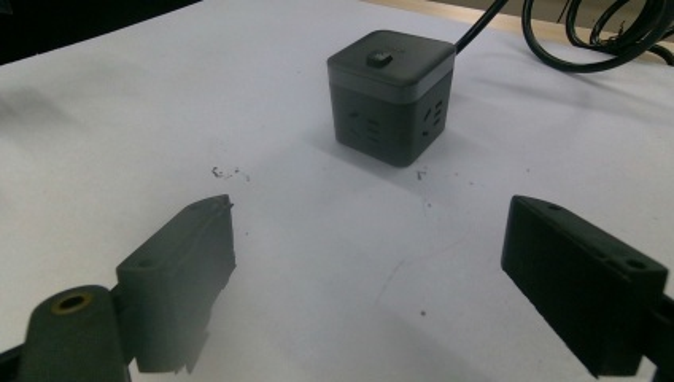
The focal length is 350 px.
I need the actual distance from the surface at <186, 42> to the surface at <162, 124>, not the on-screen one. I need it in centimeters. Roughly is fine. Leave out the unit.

17

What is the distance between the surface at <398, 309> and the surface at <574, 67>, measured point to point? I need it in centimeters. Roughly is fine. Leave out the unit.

24

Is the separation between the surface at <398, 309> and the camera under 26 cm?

Yes

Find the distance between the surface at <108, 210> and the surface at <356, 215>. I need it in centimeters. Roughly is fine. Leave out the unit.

15

